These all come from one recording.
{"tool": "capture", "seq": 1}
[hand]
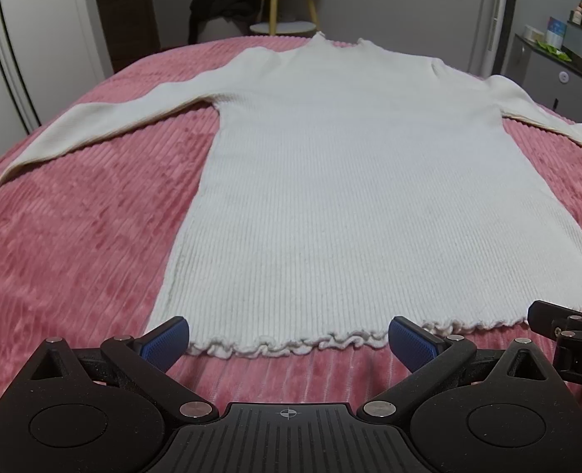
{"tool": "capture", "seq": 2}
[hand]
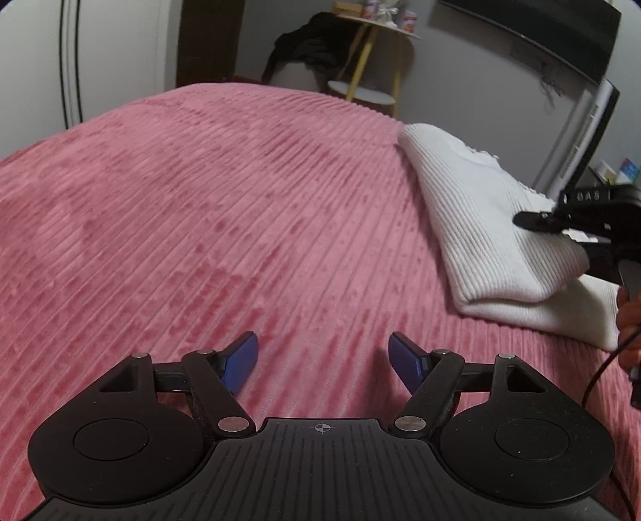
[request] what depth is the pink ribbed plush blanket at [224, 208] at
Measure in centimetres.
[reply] ~22.9 cm
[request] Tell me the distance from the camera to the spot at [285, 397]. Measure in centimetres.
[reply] ~14.2 cm
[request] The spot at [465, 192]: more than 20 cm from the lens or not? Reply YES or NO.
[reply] YES
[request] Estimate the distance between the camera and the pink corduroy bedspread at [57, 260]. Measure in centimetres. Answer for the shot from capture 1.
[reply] ~23.0 cm
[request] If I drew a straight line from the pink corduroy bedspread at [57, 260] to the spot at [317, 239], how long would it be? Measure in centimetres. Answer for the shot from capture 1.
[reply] ~23.7 cm
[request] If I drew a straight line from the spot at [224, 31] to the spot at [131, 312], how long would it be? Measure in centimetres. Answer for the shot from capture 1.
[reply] ~184.9 cm
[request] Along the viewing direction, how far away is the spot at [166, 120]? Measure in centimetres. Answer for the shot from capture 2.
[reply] ~32.2 cm
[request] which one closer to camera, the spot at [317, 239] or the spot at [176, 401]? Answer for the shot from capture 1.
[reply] the spot at [176, 401]
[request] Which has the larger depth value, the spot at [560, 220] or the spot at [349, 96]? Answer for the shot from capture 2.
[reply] the spot at [349, 96]
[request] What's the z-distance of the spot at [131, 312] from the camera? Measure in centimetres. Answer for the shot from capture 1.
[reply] ~20.1 cm
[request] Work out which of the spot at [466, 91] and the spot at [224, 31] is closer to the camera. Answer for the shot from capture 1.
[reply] the spot at [466, 91]
